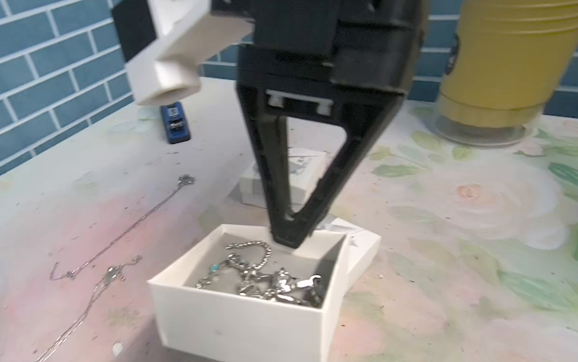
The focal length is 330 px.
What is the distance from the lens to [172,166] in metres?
0.435

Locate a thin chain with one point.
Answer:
[88, 307]

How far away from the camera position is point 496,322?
26.2cm

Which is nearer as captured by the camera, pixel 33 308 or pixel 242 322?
pixel 242 322

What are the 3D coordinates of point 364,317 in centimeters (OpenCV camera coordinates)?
(5.7, 10.1, 25.7)

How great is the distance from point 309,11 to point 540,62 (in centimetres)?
38.5

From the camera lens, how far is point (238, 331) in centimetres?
11.4

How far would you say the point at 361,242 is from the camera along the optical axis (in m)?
0.272

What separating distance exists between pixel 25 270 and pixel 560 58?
58.0 centimetres

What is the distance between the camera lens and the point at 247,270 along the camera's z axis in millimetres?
157

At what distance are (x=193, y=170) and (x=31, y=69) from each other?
33.5cm

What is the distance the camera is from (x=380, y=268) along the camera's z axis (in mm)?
300

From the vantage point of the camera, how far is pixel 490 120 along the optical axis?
0.449 metres

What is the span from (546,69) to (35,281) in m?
0.556

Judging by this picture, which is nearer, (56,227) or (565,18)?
(56,227)

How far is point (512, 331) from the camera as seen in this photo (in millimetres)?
257

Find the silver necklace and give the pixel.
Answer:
(259, 277)

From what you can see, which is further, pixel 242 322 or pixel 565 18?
pixel 565 18

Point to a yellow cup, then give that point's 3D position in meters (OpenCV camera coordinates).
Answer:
(521, 34), at (0.217, -0.125, 0.403)

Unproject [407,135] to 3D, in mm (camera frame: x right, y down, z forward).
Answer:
(150, -50, 493)
